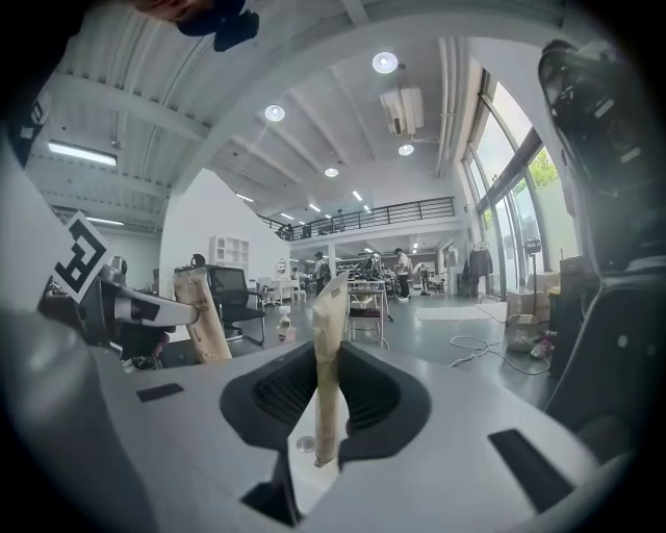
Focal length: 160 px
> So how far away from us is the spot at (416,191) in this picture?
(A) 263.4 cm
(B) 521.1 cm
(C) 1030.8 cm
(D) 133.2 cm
B
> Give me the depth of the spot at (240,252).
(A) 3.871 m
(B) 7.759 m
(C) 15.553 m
A
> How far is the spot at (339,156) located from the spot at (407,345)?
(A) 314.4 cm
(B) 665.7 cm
B
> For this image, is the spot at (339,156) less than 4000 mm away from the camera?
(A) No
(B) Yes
A
